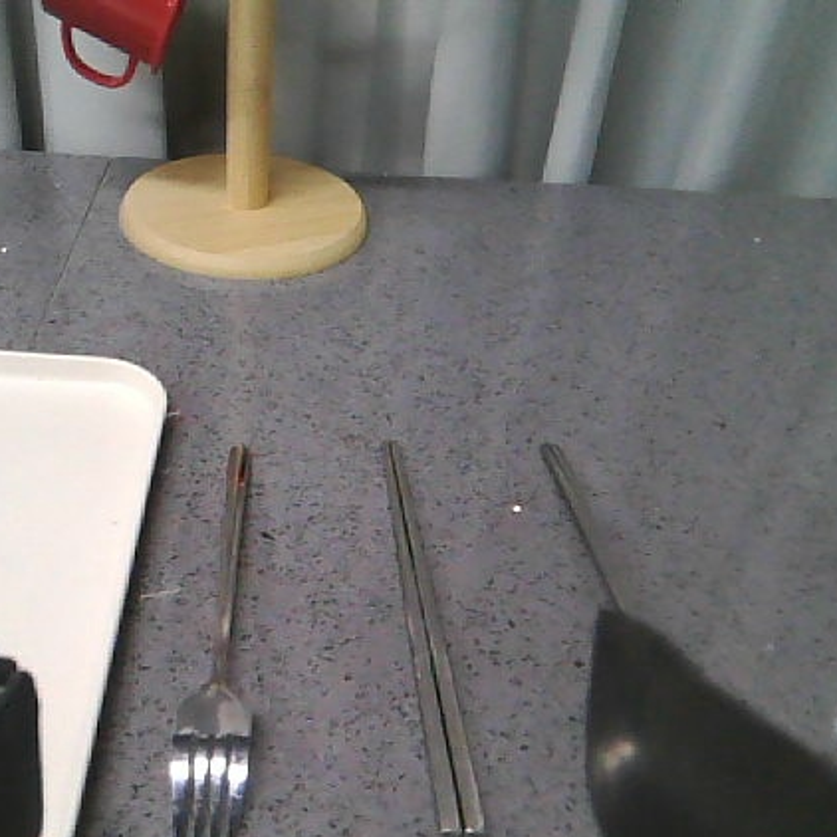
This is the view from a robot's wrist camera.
Tell me which way, left or right, the TCP should go for the chopsticks.
=> Right.
how far from the fork are the gripper tips right now
=> 9.0 in.
Looking at the image, is the thin metal handle situated on the gripper's left or right?
=> Right.
How far does the camera sit from the thin metal handle?
=> 15.9 in.
